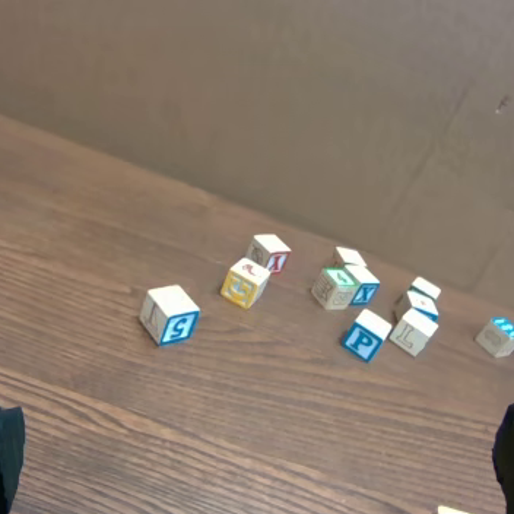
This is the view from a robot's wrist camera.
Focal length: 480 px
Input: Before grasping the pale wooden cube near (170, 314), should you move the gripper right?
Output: nope
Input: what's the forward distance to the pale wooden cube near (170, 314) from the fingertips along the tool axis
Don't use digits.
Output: twenty-two centimetres
